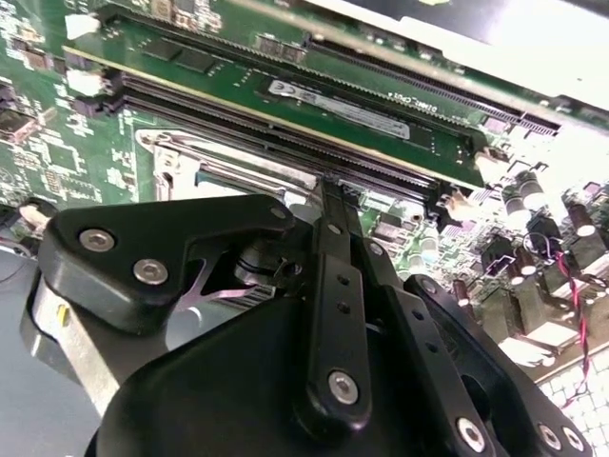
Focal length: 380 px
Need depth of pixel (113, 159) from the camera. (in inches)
7.1 inches from the camera.
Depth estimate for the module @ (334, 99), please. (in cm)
I'd estimate 12.6 centimetres.
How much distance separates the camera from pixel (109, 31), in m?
Approximately 0.121 metres.
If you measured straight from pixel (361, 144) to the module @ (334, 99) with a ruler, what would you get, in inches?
approx 0.9 inches
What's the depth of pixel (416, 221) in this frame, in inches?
Its depth is about 6.8 inches.
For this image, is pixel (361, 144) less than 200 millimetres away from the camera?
yes
